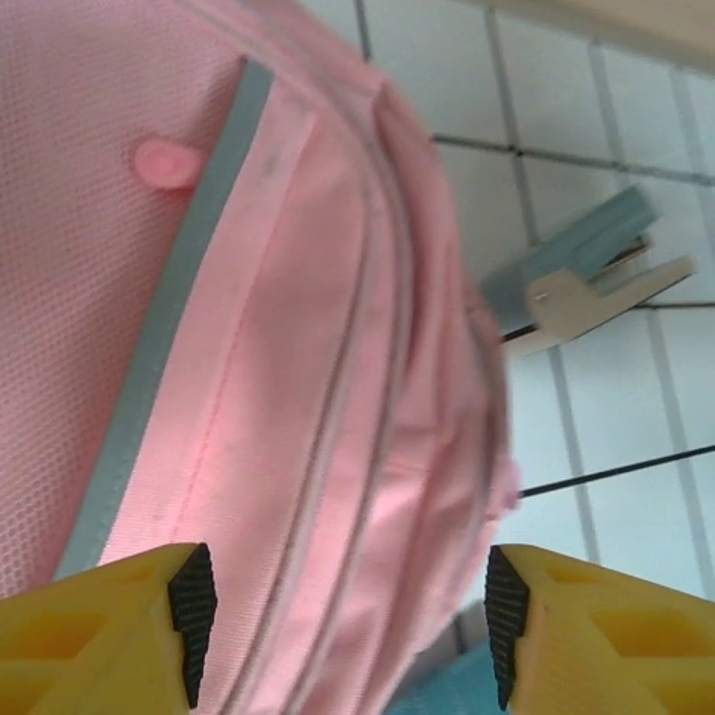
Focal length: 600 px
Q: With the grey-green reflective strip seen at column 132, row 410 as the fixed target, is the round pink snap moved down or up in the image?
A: Down
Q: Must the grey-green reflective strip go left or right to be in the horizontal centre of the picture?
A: Right
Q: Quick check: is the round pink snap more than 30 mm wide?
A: No
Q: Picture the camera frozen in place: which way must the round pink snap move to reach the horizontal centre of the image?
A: Right
